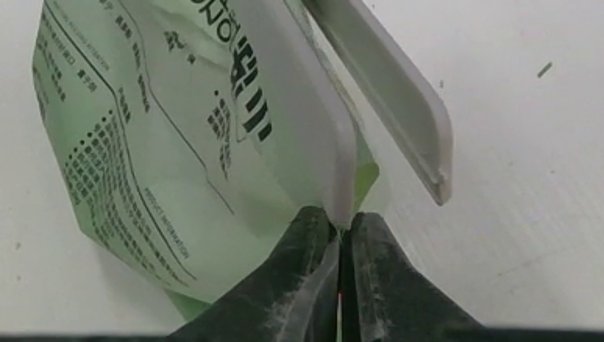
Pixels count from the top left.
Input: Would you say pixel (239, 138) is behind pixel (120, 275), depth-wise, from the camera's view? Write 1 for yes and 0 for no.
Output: 0
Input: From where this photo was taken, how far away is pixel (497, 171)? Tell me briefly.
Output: Looking through the camera, pixel (497, 171) is about 30.0 centimeters away.
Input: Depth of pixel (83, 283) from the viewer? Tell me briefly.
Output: The camera depth at pixel (83, 283) is 30.7 centimeters.
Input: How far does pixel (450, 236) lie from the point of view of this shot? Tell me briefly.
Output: Pixel (450, 236) lies at roughly 28.7 centimeters from the camera.
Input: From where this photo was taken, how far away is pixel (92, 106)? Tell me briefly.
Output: From the lens, pixel (92, 106) is about 26.8 centimeters away.
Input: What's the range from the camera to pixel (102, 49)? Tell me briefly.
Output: The distance from the camera to pixel (102, 49) is 26.1 centimeters.
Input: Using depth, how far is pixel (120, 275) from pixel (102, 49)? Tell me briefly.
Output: The Euclidean distance from pixel (120, 275) to pixel (102, 49) measures 10.3 centimeters.
